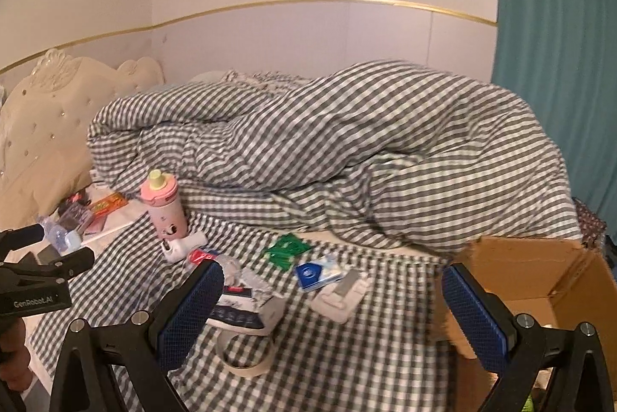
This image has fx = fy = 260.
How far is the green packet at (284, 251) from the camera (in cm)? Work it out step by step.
Physical span ≈ 7.2 cm
Endpoints: (272, 264), (299, 238)
Span in the image = √((299 − 272)² + (264 − 238)²) = 37 px
Distance from the camera = focal length × physical span / span in the image = 260 × 7.2 / 37 = 50.6 cm
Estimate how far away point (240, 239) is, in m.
0.513
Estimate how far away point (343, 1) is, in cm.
102.1
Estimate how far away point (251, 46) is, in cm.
121.9
